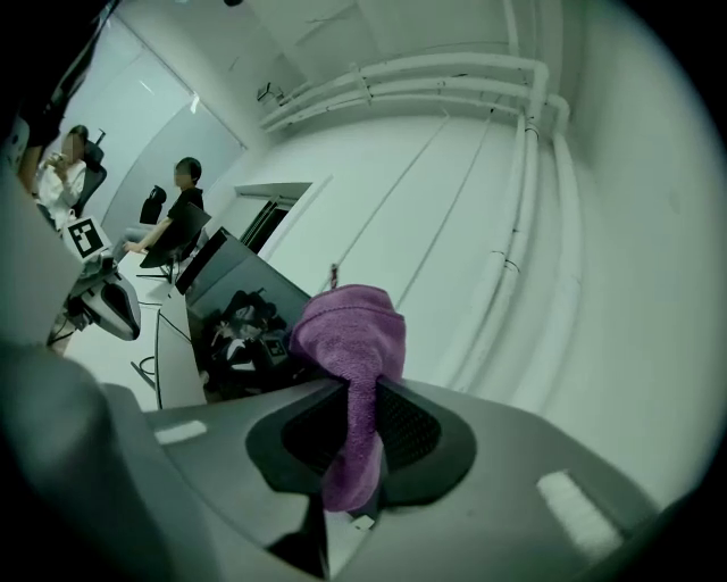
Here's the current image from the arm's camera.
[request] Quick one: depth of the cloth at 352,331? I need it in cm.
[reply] 10.7 centimeters
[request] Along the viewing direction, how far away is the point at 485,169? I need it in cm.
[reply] 61.8 centimeters
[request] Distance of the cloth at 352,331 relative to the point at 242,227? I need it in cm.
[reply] 214.2 centimeters
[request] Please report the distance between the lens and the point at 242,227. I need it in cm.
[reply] 162.7 centimeters
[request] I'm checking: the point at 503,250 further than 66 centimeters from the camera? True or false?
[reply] false
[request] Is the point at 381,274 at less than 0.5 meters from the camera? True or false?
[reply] false
